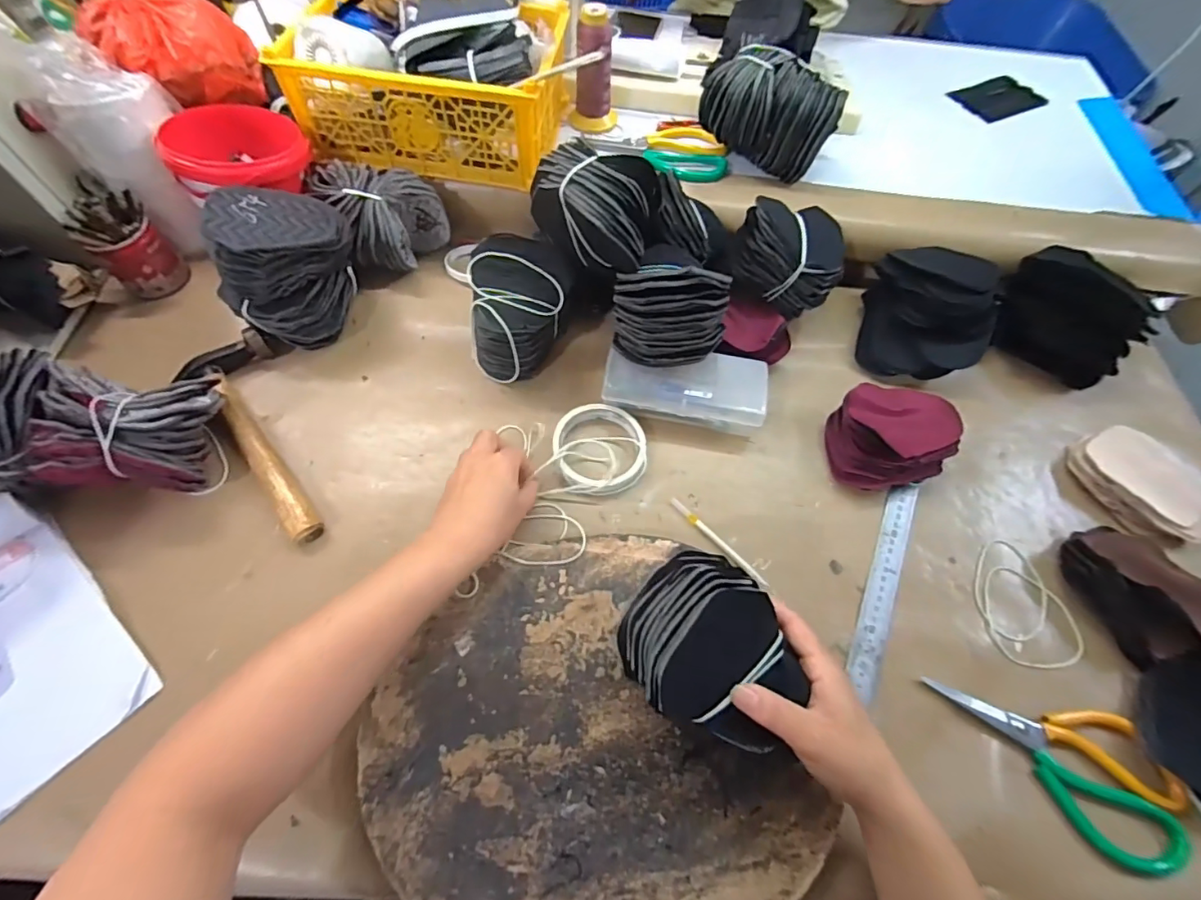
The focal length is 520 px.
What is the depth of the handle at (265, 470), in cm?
48.7
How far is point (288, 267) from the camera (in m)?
0.481
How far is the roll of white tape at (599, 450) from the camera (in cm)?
51.1
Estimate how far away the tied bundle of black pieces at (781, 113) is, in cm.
59.7
